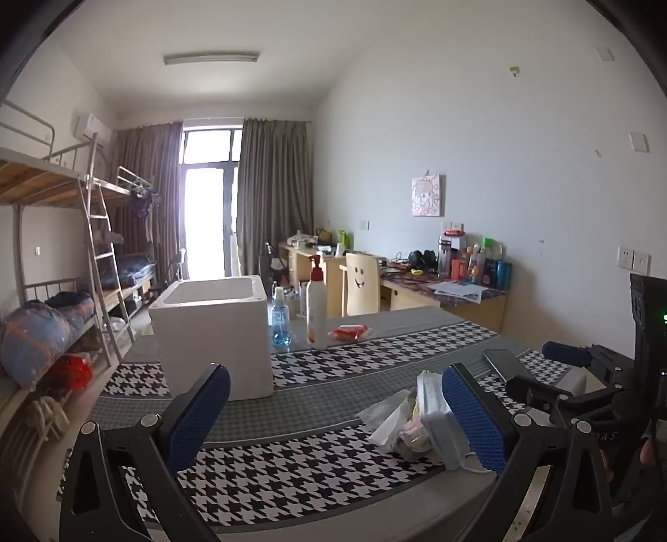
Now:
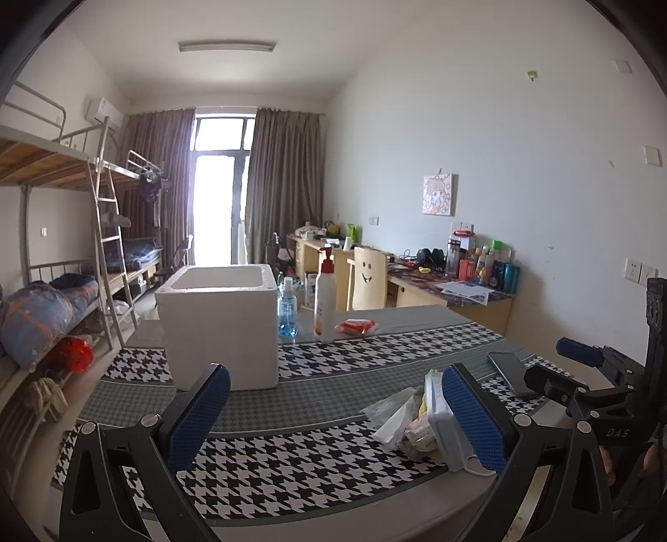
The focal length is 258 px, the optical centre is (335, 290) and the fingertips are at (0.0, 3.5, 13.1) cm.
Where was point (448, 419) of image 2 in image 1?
[441, 419]
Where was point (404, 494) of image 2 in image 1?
[403, 494]
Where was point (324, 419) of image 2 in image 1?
[320, 425]
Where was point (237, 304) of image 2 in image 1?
[229, 316]
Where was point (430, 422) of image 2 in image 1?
[423, 422]
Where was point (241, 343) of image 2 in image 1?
[235, 354]
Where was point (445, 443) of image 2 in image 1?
[440, 443]
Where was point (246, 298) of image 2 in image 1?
[237, 309]
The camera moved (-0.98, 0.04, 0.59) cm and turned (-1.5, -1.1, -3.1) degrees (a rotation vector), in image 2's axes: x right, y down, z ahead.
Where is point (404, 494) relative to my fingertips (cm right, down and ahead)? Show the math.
In image 1: (403, 494)
Lens distortion: too large to triangulate
Estimated depth ~ 20.1 cm
Right of the camera ~ 7.3 cm
Down from the camera ~ 21.6 cm
From the fingertips = (right, down, depth) - fingertips = (7.3, 21.6, 20.1) - (0.0, 3.5, 13.1) = (7.3, 18.1, 7.0) cm
Between the fingers? no
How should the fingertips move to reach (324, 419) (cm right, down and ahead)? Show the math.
In image 1: (320, 425)
Lens distortion: too large to triangulate
Estimated depth ~ 32.0 cm
Right of the camera ~ -1.5 cm
Down from the camera ~ 17.7 cm
From the fingertips = (right, down, depth) - fingertips = (-1.5, 17.7, 32.0) - (0.0, 3.5, 13.1) = (-1.5, 14.2, 18.9) cm
Between the fingers? no
